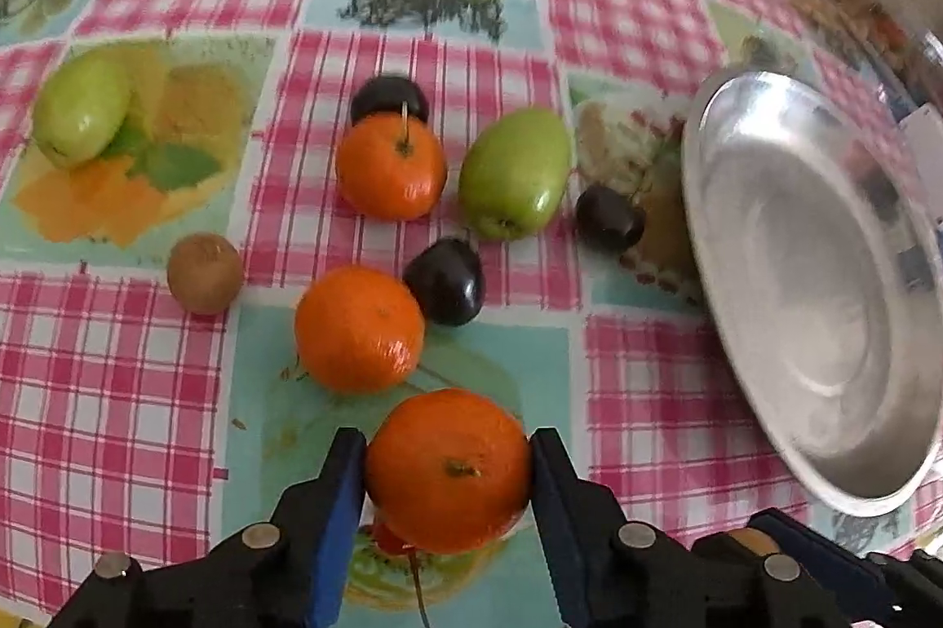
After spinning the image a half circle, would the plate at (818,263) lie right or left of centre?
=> Left.
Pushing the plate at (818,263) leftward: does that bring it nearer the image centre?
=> Yes.
